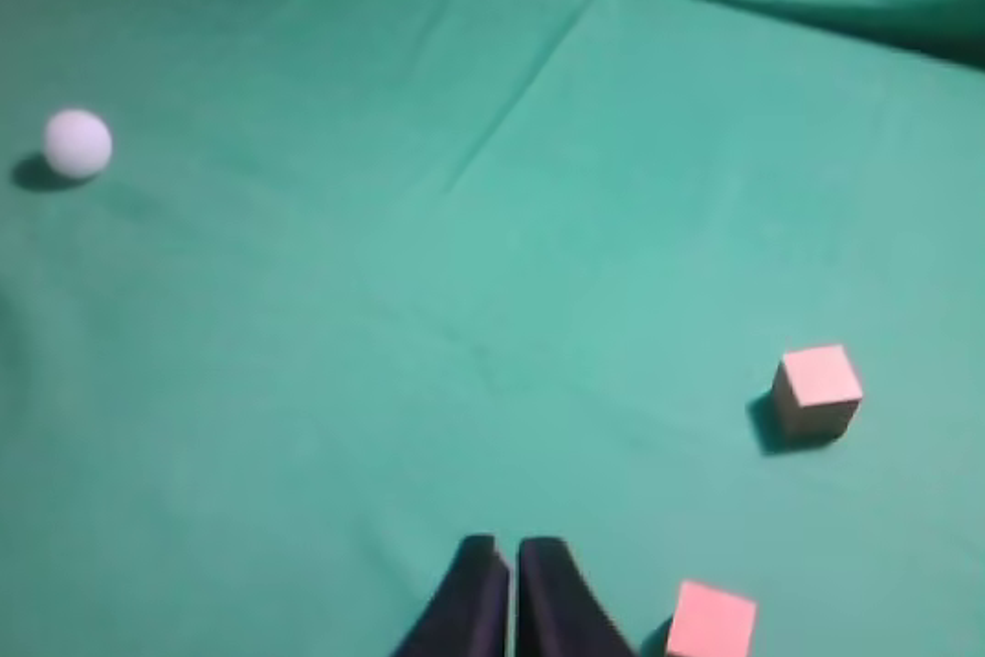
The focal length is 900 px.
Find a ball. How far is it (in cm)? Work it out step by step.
Position in the image: (79, 145)
Endpoints: (78, 111), (78, 178)
Size in the image = 178 - 111 = 67 px
Actual size ~ 4.2 cm
Distance from the camera = focal length * actual size / size in the image = 900 * 4.2 / 67 = 56.4 cm
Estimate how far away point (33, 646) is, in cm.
39.7
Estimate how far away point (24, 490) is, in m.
0.448
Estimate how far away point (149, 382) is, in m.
0.488
